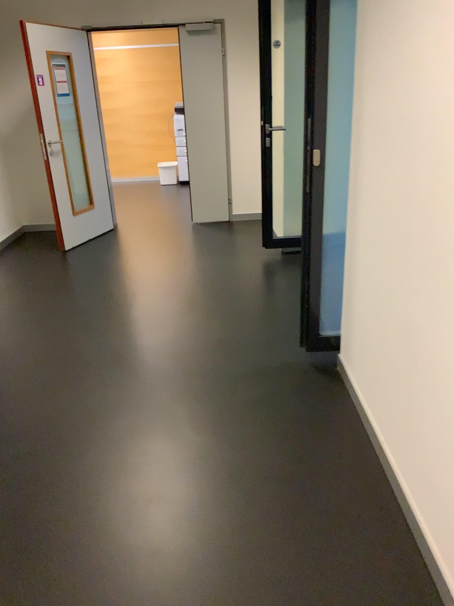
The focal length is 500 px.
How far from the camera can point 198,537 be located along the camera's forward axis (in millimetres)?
1676

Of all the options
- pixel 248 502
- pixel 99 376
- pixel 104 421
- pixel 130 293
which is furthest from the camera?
pixel 130 293

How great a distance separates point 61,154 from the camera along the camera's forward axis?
15.6 ft

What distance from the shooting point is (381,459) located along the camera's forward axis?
1.93 meters

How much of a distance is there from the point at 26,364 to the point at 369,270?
1.96 m

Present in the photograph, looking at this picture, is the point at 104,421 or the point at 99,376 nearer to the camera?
the point at 104,421

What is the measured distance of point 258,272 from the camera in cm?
405

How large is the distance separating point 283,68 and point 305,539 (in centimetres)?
330

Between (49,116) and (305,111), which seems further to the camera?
(49,116)

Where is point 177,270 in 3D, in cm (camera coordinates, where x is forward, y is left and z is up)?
(425, 41, 22)

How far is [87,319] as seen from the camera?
3402 mm

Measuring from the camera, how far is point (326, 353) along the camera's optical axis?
2617 mm

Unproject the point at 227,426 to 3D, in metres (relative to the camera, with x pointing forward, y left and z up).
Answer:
(2.23, 0.00, -0.57)

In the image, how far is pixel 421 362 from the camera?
1.55m

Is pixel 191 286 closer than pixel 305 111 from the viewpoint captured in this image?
No

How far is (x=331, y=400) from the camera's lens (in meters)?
2.35

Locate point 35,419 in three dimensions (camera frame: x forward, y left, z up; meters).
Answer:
(2.36, 0.89, -0.57)

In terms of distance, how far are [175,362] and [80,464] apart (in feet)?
2.84

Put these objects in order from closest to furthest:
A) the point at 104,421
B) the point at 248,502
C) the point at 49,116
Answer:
1. the point at 248,502
2. the point at 104,421
3. the point at 49,116

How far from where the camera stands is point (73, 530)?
173cm

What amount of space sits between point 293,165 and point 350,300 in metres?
2.00

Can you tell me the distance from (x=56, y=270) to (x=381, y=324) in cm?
331

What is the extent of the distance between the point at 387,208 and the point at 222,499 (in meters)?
1.20
